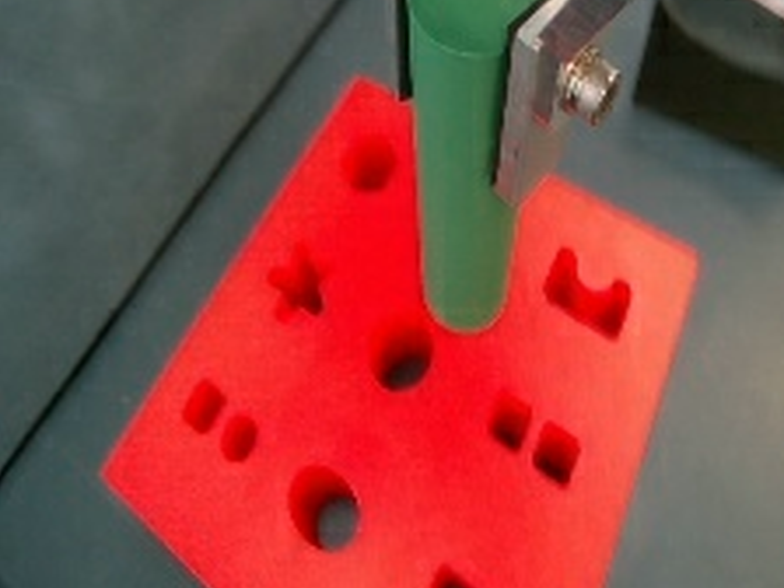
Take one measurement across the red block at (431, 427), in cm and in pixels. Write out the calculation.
Actual size ~ 22.8 cm
Edge pixels: (205, 312), (619, 523)
Apparent size = sqrt((619 - 205)**2 + (523 - 312)**2) = 465 px
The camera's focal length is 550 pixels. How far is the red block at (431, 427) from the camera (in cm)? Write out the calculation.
Depth = focal length * actual size / apparent size = 550 * 22.8 / 465 = 27.0 cm
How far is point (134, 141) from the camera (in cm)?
37.6
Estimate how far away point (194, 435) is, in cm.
27.7
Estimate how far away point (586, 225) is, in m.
0.31
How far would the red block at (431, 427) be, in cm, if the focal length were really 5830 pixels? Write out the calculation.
Depth = focal length * actual size / apparent size = 5830 * 22.8 / 465 = 285.9 cm
